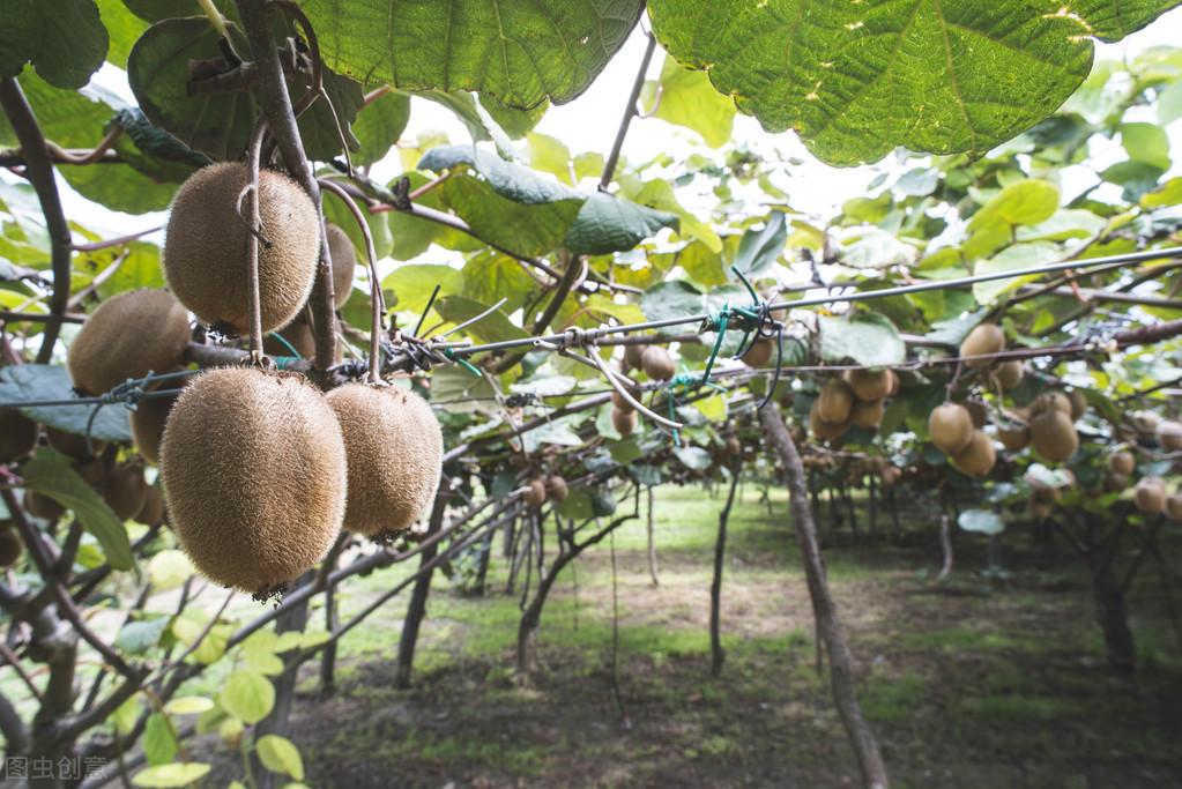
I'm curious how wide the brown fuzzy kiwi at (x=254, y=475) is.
Around 5.4 cm.
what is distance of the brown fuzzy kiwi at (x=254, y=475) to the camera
Around 23.0 cm.
